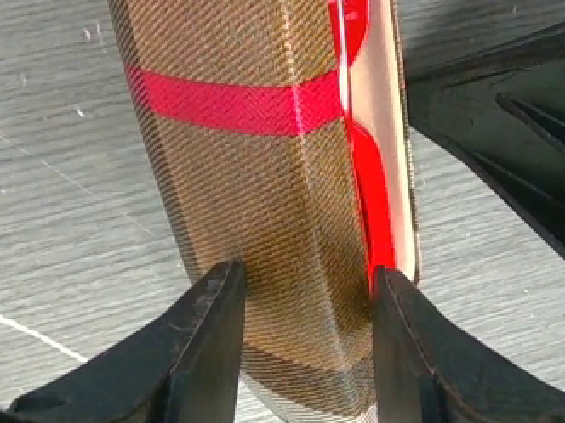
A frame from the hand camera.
From the lens, point 303,213 is about 0.133 m away.
The estimated depth of point 135,170 from the camera is 0.200 m.
The actual distance between point 135,170 and point 118,277 is close to 0.038 m.
From the viewpoint, point 5,143 is farther than point 463,338 by approximately 0.092 m.
